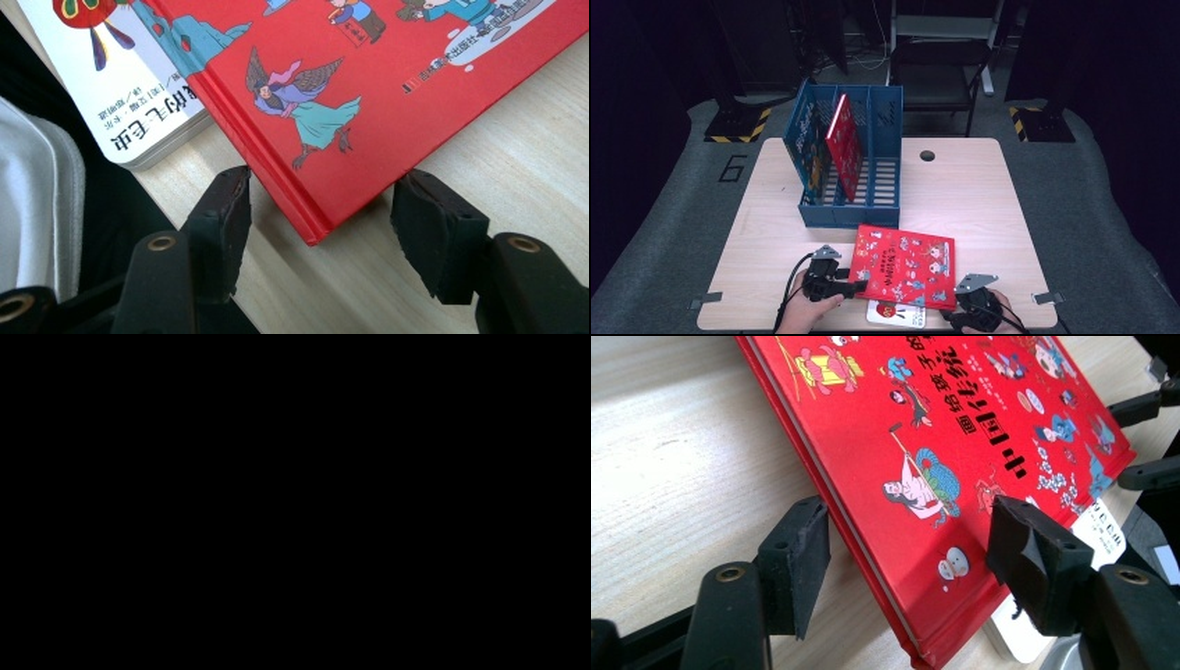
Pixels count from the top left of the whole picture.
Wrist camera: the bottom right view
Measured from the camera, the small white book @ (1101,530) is 0.187 meters away.
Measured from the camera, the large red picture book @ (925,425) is 0.125 meters away.
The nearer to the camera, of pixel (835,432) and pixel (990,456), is pixel (835,432).
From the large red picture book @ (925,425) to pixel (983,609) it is 0.074 meters.
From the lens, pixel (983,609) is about 0.098 meters away.
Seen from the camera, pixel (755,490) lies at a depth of 0.125 meters.
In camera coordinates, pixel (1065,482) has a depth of 0.171 meters.
